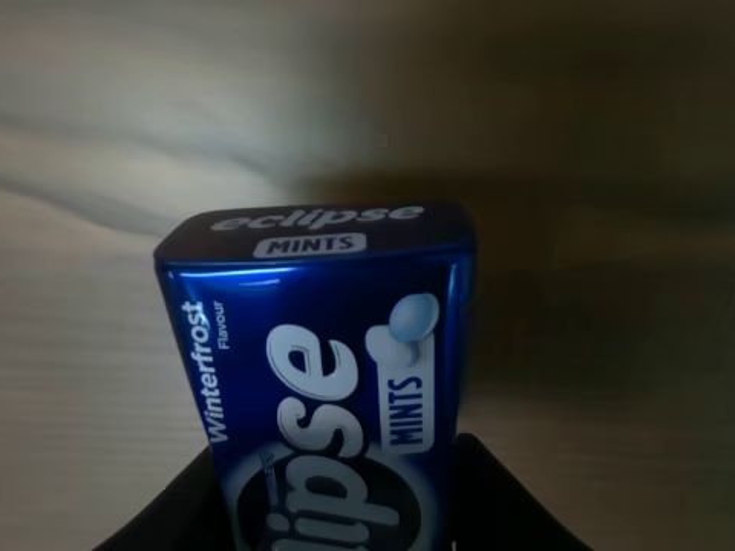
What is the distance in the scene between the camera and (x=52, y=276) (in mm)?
115

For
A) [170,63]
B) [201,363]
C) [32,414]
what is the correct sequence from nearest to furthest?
[201,363] < [170,63] < [32,414]

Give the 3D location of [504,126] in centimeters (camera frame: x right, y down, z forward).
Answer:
(2.8, -3.1, 10.5)

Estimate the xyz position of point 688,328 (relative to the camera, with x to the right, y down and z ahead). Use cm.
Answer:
(7.5, 1.2, 11.8)

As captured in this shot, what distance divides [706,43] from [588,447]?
95 mm

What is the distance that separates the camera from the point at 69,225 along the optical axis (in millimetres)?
111

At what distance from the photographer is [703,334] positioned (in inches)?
4.66

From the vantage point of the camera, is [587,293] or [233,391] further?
[587,293]

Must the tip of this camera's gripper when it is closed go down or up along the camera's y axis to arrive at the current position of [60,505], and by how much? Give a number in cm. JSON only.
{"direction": "down", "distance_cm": 3.2}

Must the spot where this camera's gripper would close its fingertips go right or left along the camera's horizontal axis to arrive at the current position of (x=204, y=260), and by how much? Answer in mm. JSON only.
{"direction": "left", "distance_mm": 17}

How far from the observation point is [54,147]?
10.6 cm

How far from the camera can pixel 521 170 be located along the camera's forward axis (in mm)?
107

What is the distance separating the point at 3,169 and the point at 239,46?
2.32 inches

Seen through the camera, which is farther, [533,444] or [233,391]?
[533,444]

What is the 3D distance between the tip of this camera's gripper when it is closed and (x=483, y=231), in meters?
0.051

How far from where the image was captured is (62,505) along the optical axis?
0.134 metres

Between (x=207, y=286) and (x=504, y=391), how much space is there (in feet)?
0.291

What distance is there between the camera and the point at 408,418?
6.3 cm

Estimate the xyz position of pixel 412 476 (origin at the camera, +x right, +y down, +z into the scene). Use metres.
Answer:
(0.006, 0.027, 0.067)

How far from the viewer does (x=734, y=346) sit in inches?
4.70

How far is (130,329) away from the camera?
0.119 meters

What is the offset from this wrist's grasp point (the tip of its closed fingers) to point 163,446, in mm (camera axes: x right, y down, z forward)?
(-52, 13, 29)

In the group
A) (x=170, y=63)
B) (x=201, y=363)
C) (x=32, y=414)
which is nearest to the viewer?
(x=201, y=363)

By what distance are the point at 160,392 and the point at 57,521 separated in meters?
0.053

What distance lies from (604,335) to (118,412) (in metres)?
0.121

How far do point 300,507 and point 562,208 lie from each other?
81 mm

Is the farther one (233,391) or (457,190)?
(457,190)
